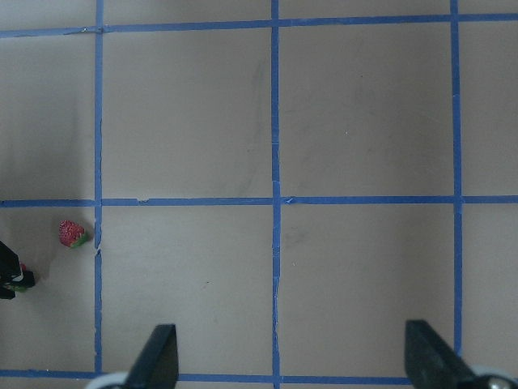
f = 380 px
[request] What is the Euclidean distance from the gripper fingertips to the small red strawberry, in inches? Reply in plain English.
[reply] Straight-line range from the fingertips to the small red strawberry: 16.4 inches.
